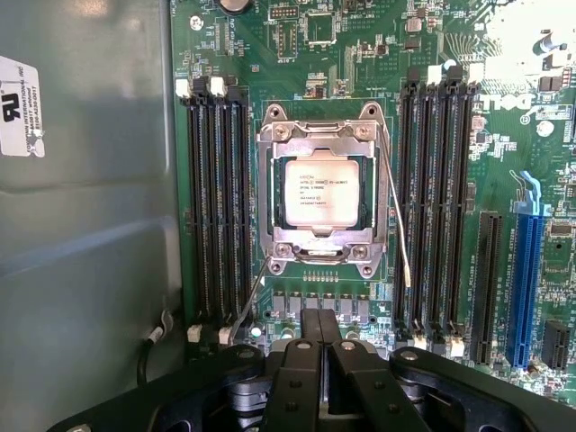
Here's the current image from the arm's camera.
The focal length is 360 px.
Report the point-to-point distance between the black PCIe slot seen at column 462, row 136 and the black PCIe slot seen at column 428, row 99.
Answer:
It comes to 2.8 centimetres.
